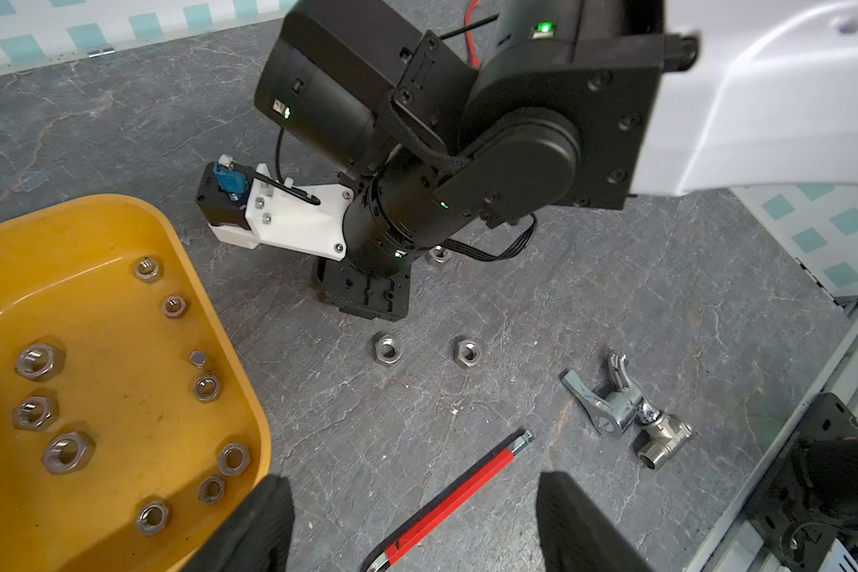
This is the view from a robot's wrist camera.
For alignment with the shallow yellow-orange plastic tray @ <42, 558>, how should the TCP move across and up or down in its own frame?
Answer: Left: 23.6 cm, down: 17.1 cm
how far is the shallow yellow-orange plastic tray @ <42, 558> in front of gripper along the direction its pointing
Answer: Roughly 8.1 cm
